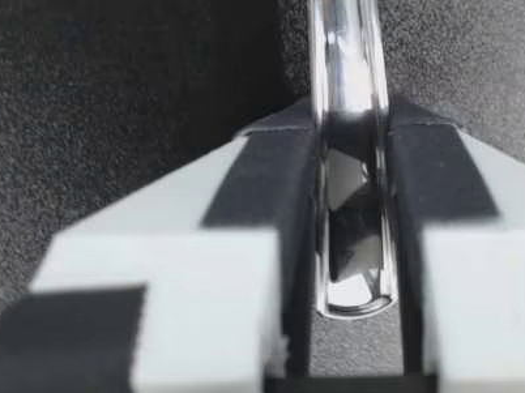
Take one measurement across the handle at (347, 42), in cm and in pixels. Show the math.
Physical span ~ 1.1 cm
Opposite edges: (310, 44), (382, 42)
Span in pixels = sqrt((382 - 310)**2 + (44 - 42)**2) = 72 px
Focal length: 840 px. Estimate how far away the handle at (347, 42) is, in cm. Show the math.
Distance = focal length * physical span / span in pixels = 840 * 1.1 / 72 = 12.8 cm
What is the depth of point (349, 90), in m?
0.12
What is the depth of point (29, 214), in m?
0.17
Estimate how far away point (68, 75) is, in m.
0.17
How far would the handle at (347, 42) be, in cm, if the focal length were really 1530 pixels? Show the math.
Distance = focal length * physical span / span in pixels = 1530 * 1.1 / 72 = 23.4 cm
